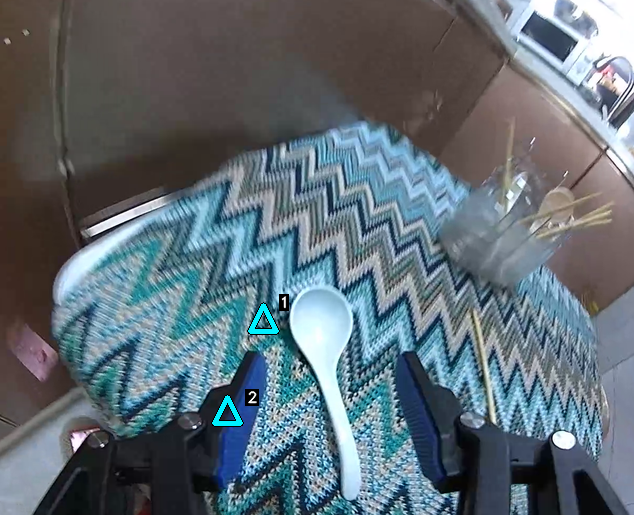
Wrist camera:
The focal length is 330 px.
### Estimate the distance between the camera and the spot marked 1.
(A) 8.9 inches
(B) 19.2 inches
A

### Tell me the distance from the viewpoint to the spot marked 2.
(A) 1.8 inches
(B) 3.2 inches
B

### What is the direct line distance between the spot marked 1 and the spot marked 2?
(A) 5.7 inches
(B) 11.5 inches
A

